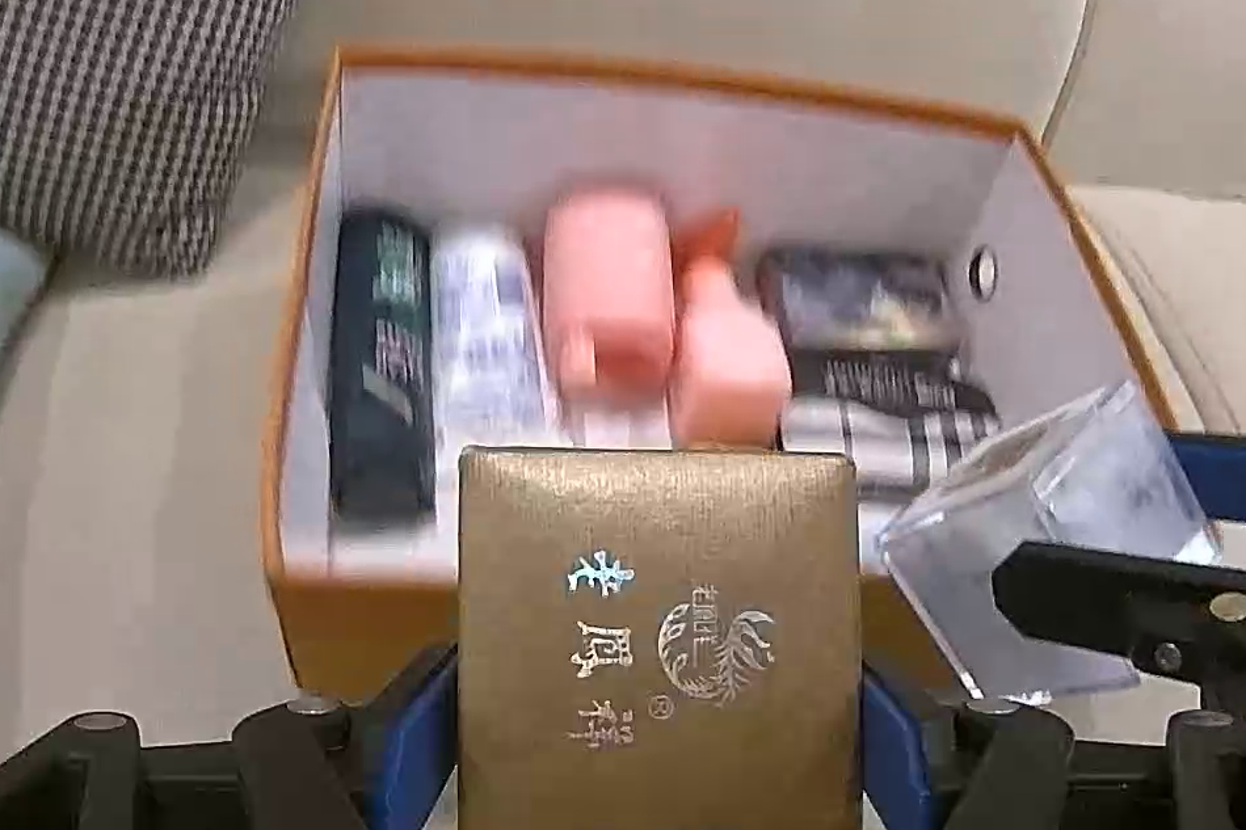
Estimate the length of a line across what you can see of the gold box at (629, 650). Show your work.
Real span ≈ 5.1 cm
Edges: (461, 650), (860, 652)
Span in the image = √((860 - 461)² + (652 - 650)²) = 399 px
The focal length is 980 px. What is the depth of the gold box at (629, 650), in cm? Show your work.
Depth = focal length · real span / span in the image = 980 · 5.1 / 399 = 12.5 cm
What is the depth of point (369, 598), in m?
0.221
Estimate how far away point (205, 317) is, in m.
0.376
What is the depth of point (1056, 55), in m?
0.551
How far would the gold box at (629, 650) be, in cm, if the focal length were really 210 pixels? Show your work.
Depth = focal length · real span / span in the image = 210 · 5.1 / 399 = 2.7 cm
